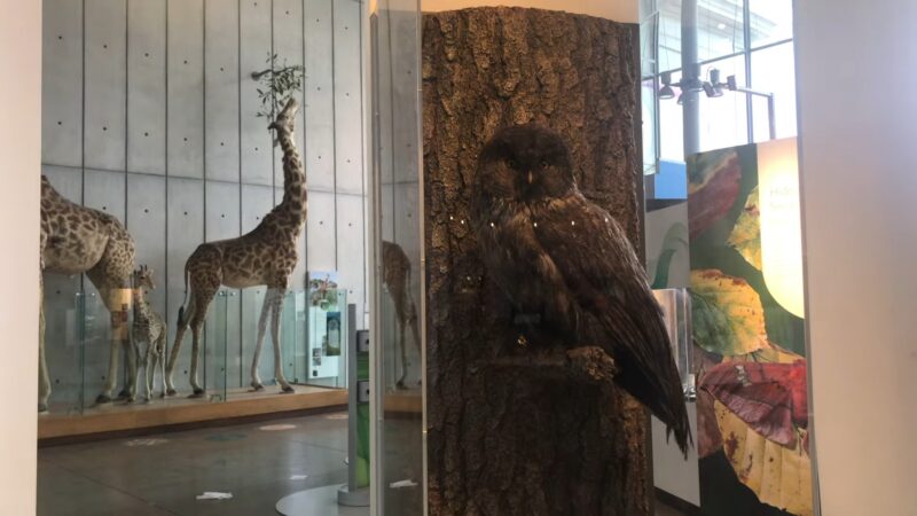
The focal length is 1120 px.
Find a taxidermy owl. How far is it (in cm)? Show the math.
Position in the image: (572, 266)
Edges: (487, 142), (689, 438)
Size in the image = √((689 − 487)² + (438 − 142)²) = 358 px
Actual size ≈ 46.0 cm
Distance = focal length × actual size / size in the image = 1120 × 46.0 / 358 = 143.9 cm
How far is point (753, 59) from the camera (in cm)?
155.2
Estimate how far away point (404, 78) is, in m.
1.508
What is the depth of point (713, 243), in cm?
152.5
